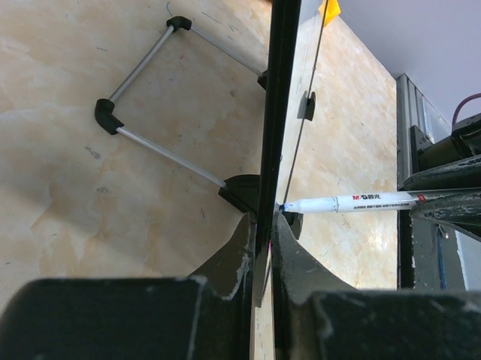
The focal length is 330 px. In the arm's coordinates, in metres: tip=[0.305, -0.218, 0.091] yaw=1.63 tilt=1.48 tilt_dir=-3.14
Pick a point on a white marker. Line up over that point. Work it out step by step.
White marker: at (400, 200)
Spot straight below the gripper: (189, 271)
Error right in the picture ≈ 0.070 m
Error up in the picture ≈ 0.022 m
Picture right, in the arm's axes = (cos(yaw), sin(yaw)) = (cos(1.63), sin(1.63)) = (-0.059, 0.998)
Picture up, in the arm's axes = (-sin(yaw), cos(yaw)) = (-0.998, -0.059)
Move = error right × picture right + error up × picture up = 0.070 × (-0.059, 0.998) + 0.022 × (-0.998, -0.059) = (-0.026, 0.069) m
Target = tip + move = (0.305, -0.218) + (-0.026, 0.069) = (0.279, -0.149) m
Length of the move = √((-0.026)² + 0.069²) = 0.074 m
Lined up already (within 0.02 m)? 0.074 ≥ 0.02, so no
